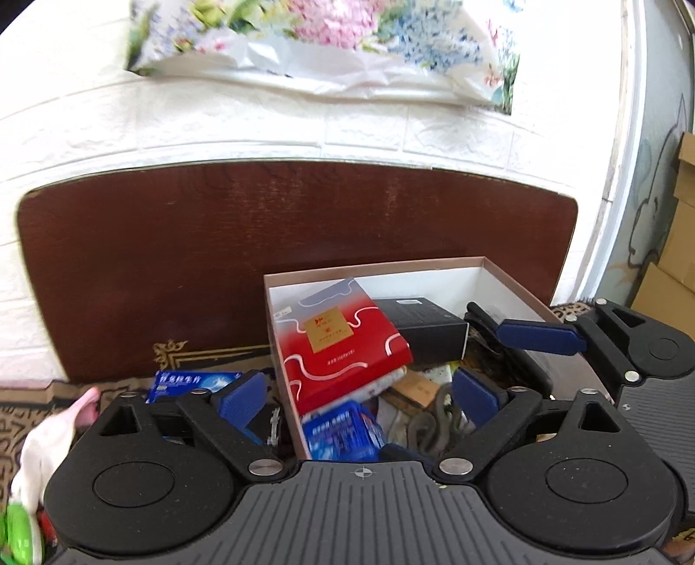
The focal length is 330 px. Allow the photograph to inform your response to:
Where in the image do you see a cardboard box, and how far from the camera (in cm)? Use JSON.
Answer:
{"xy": [378, 266], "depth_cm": 38.7}

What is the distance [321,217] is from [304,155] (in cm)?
7.4

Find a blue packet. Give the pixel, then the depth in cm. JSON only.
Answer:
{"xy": [341, 430], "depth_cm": 22.8}

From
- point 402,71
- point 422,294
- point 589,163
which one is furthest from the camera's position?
point 589,163

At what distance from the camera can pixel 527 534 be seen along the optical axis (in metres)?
0.04

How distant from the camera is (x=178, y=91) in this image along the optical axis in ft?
0.79

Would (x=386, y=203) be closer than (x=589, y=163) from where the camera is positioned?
Yes

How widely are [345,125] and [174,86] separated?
19.7 cm

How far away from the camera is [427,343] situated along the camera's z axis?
316mm

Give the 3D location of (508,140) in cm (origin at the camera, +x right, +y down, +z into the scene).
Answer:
(23.0, -24.4, 42.9)

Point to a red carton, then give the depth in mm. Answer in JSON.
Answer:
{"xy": [343, 343], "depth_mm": 273}

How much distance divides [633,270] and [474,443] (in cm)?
130.4

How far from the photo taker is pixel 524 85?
389 mm

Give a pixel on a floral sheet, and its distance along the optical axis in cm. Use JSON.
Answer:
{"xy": [326, 44], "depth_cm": 24.5}

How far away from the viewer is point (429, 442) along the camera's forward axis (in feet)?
0.76

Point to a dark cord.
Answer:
(435,424)

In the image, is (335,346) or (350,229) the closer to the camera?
(335,346)

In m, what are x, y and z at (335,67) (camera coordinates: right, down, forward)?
(-0.025, -0.228, 0.265)

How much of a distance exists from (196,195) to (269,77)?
141 mm

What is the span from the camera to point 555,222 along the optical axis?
498 mm

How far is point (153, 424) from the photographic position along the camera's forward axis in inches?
2.72

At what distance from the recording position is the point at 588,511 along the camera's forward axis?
0.123 ft

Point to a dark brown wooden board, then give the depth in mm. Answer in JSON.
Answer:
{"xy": [296, 235], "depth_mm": 347}
